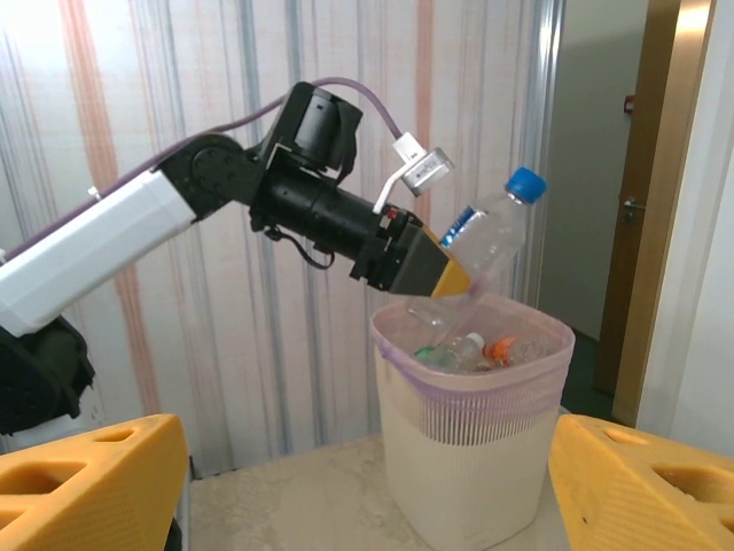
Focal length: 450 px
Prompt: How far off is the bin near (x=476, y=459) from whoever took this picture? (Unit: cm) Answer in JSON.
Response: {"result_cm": 56.3}

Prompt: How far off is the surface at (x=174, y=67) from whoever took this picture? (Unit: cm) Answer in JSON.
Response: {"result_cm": 66.1}

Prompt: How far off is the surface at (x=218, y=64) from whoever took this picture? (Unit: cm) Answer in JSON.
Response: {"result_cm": 67.9}

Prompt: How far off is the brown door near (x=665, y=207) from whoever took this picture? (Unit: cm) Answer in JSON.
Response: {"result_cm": 74.6}

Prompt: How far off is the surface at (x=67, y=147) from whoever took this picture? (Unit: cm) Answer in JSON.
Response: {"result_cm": 64.4}

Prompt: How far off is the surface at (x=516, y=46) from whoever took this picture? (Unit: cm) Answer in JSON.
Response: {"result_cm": 83.6}

